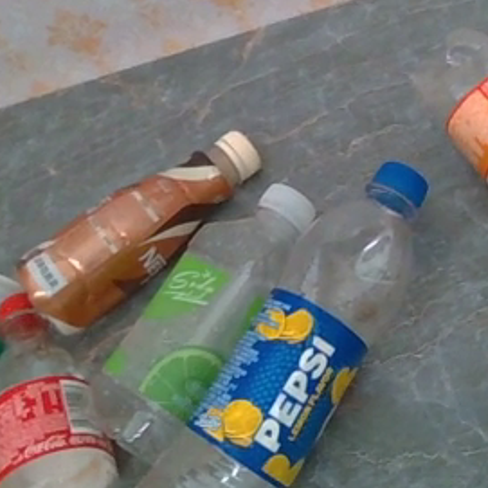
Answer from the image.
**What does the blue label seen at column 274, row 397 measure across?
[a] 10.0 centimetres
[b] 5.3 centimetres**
b

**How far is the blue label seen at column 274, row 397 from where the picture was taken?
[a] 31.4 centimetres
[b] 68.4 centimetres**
a

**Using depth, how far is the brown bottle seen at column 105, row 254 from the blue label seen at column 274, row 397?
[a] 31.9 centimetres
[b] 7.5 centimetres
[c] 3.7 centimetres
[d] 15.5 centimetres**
d

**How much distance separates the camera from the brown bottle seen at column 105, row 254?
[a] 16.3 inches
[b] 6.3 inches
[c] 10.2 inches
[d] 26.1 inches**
a

